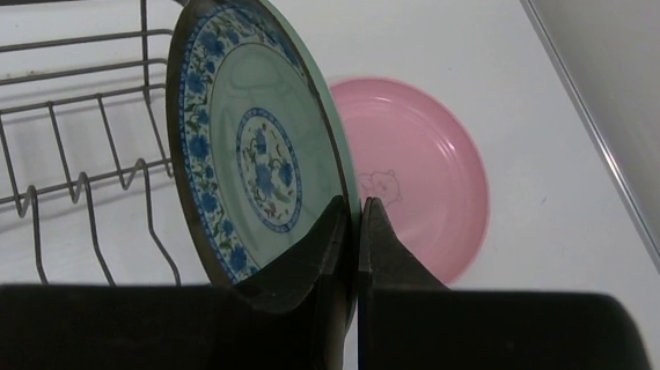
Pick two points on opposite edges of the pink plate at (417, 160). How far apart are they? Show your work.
Real size ≈ 19.2 cm
Edge pixels: (340, 82), (483, 240)
Size in pixels = √((483 - 340)² + (240 - 82)²) = 213 px
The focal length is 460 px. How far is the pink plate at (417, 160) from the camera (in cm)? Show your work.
Distance from the camera = focal length · real size / size in pixels = 460 · 19.2 / 213 = 41.5 cm
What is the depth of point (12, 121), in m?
0.318
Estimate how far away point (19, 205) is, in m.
0.299
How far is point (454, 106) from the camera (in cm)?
47.8
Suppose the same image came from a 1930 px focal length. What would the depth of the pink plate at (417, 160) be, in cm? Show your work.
Distance from the camera = focal length · real size / size in pixels = 1930 · 19.2 / 213 = 174.0 cm
